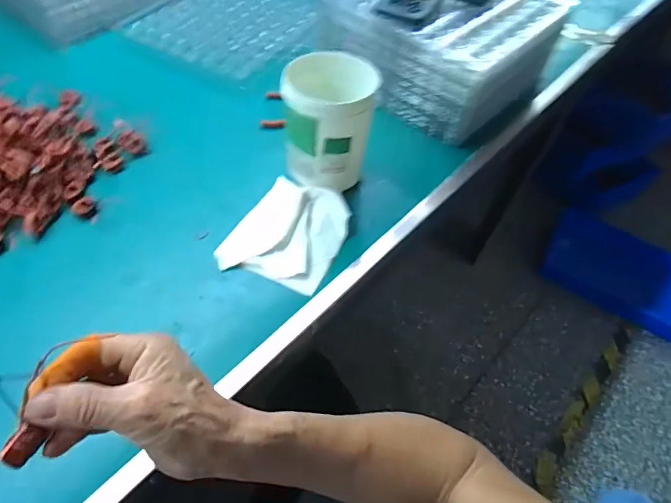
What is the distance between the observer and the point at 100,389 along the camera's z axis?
246 millimetres

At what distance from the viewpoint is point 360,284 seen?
0.480 metres

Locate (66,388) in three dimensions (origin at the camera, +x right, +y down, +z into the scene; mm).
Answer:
(-152, 77, 237)

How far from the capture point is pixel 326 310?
450 millimetres

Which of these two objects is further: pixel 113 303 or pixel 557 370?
pixel 557 370

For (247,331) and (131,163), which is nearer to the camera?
(247,331)

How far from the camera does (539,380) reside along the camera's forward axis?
1.171 m

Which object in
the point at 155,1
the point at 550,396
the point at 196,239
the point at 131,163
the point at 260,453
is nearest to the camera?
the point at 260,453

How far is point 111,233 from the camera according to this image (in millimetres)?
487

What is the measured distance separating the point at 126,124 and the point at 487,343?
3.424 ft

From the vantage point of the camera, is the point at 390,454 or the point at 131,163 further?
the point at 131,163

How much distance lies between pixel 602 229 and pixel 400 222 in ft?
3.716

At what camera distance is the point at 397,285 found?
1271mm

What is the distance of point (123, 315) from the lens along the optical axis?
0.431 m

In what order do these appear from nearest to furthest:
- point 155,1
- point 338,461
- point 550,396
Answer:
point 338,461, point 155,1, point 550,396

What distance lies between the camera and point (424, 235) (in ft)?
4.252

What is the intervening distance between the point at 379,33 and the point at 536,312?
0.975m

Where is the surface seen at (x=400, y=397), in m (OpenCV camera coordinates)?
(0.164, 0.373, 1.112)

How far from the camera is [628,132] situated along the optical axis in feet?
4.242

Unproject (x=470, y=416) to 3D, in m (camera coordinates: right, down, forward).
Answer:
(0.340, 0.417, 1.111)

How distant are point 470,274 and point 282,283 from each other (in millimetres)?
943

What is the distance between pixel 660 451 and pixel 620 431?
9.4 centimetres

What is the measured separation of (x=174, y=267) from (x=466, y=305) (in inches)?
38.35
